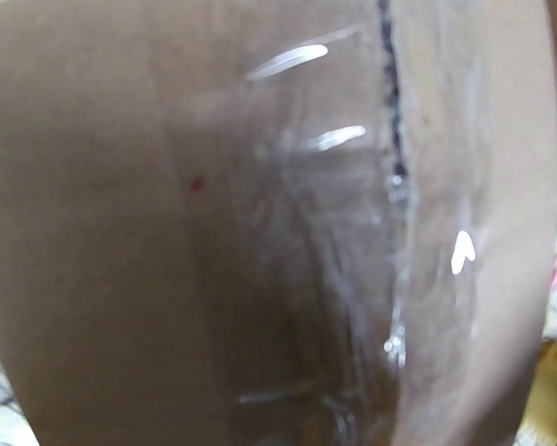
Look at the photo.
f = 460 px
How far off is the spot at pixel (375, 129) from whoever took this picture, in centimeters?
It's about 7.6 centimeters away.

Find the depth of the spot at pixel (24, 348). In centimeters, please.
The spot at pixel (24, 348) sits about 6.8 centimeters away.

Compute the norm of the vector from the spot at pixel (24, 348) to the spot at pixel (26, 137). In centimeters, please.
3.7 centimeters

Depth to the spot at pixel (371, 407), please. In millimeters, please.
Approximately 86 millimeters.

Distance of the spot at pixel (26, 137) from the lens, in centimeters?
Roughly 6.3 centimeters.

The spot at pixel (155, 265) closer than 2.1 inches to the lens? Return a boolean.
False

